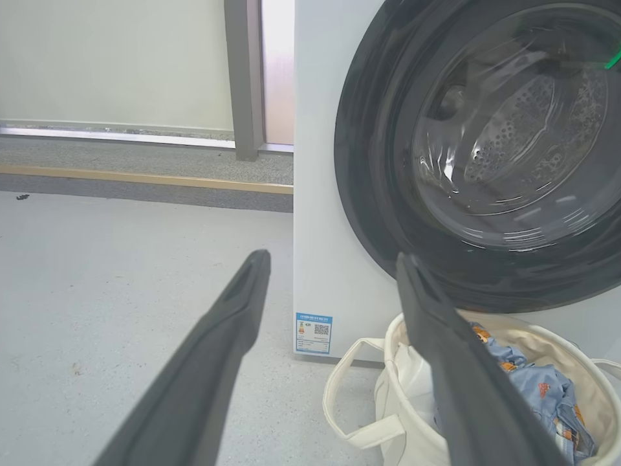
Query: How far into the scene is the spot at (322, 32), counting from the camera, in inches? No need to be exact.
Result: The spot at (322, 32) sits about 13in away.
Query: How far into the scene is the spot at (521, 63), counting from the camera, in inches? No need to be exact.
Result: The spot at (521, 63) sits about 13in away.
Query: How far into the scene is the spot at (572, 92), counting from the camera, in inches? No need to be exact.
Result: The spot at (572, 92) sits about 13in away.
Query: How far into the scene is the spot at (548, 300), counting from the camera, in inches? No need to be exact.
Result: The spot at (548, 300) sits about 16in away.
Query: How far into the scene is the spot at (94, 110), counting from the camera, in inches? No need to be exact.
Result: The spot at (94, 110) sits about 50in away.
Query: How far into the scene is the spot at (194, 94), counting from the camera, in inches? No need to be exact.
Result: The spot at (194, 94) sits about 47in away.
